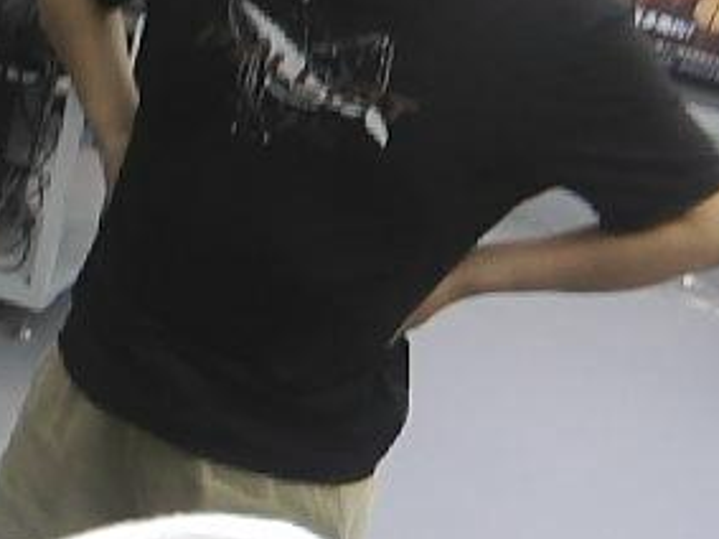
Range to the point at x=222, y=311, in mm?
Approximately 1162 mm.
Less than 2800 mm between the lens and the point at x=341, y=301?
yes
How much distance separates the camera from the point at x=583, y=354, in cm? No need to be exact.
That's 427 cm.
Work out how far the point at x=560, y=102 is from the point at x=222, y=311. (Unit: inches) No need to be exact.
It comes to 14 in.
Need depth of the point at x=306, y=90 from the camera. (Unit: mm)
1075 mm from the camera.
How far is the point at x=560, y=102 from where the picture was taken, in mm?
Roughly 1075 mm.
